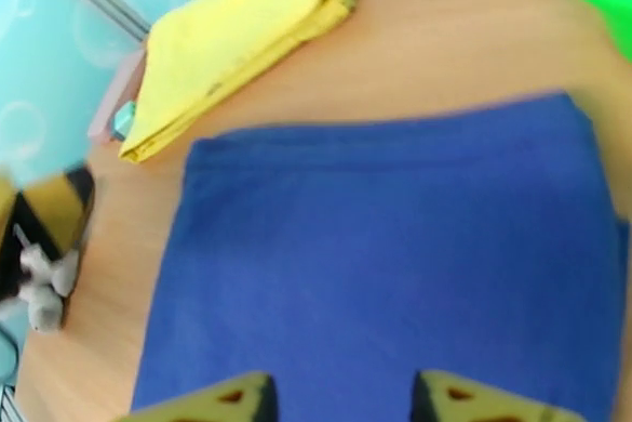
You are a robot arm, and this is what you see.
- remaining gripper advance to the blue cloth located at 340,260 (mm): 155
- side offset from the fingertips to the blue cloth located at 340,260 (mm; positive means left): 5
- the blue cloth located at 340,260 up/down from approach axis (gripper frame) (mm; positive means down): 88
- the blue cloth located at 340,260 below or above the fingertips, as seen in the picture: above
